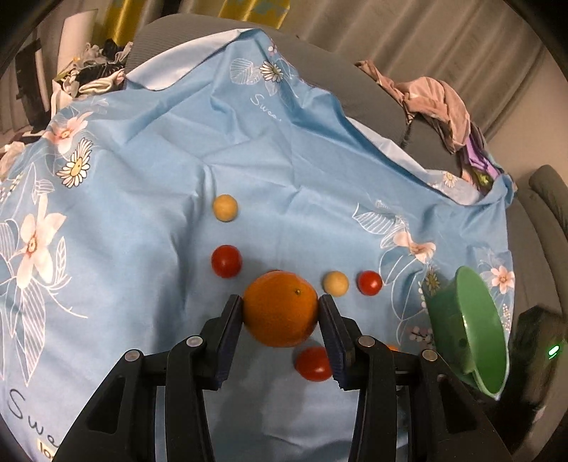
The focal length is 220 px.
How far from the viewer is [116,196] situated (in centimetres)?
15.5

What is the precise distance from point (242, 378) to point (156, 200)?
0.521 feet

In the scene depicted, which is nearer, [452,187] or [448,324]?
[448,324]

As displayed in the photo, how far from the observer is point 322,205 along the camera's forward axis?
0.856ft

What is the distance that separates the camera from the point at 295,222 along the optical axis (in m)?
0.26

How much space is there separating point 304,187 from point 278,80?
0.30 meters

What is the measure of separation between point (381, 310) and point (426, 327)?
64 mm

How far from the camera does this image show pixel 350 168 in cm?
40.3

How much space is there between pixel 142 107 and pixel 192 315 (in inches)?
12.95

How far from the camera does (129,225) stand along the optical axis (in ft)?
0.50

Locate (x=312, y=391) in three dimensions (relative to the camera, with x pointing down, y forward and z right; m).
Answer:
(0.125, 0.154, 0.025)

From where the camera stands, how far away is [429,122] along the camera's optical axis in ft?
1.57

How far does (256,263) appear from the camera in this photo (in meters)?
0.21

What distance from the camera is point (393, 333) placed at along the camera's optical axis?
0.715 ft

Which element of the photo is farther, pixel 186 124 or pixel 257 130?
pixel 257 130

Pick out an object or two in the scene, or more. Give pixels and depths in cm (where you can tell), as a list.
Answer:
- orange [280,308]: 10.0 cm
- bowl [472,320]
- green light [553,351]
- blue flowered cloth [142,231]: 14.9 cm

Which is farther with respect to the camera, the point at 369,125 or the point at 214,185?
the point at 369,125

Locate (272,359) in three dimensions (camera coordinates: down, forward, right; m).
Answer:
(0.094, 0.161, -0.008)
